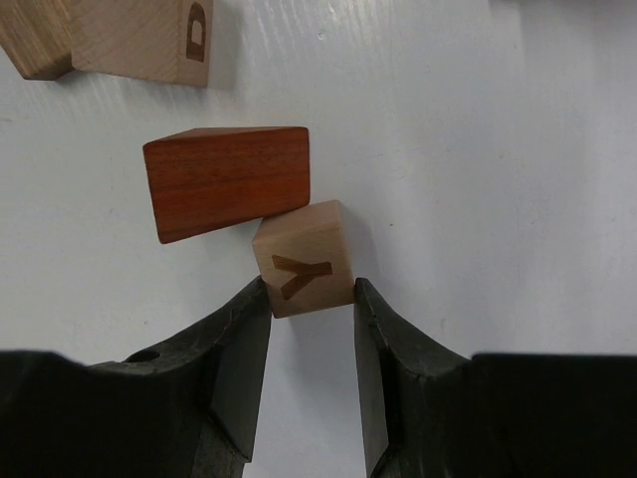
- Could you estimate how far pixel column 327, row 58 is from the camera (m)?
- 0.134 m
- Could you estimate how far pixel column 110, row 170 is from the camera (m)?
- 0.148 m
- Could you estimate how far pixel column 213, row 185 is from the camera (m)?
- 0.121 m
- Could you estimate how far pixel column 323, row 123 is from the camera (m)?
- 0.142 m
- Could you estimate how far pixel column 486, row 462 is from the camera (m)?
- 0.034 m
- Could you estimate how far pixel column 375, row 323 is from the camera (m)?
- 0.096 m
